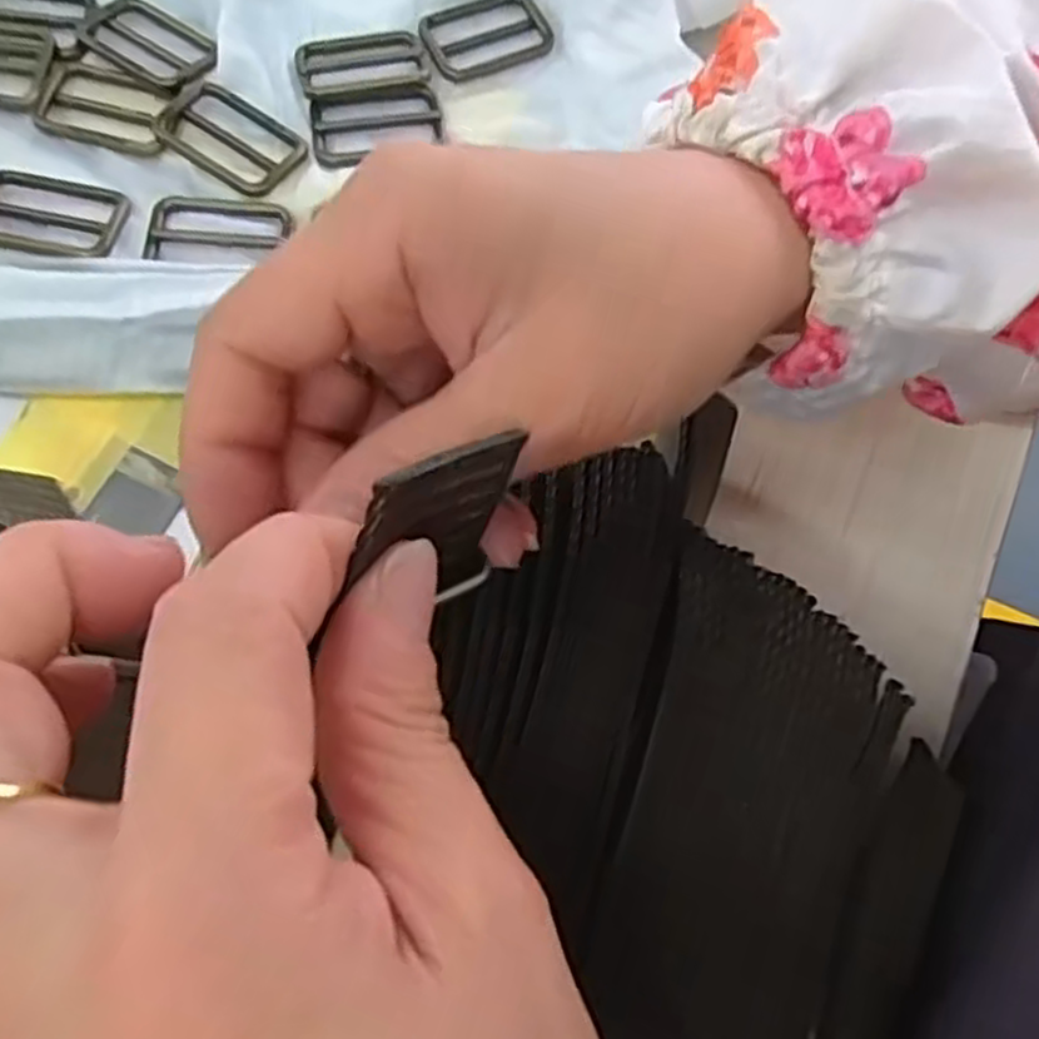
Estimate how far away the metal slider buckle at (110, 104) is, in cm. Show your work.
Edge pixels: (32, 112), (164, 147)
Real size ≈ 4.4 cm
Size in the image = √((164 - 32)² + (147 - 112)²) = 137 px
Focal length ≈ 930 px
Depth = focal length × real size / size in the image = 930 × 4.4 / 137 = 29.9 cm
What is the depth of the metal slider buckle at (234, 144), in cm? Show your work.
Edge pixels: (171, 101), (288, 176)
Real size ≈ 4.5 cm
Size in the image = √((288 - 171)² + (176 - 101)²) = 139 px
Depth = focal length × real size / size in the image = 930 × 4.5 / 139 = 30.1 cm
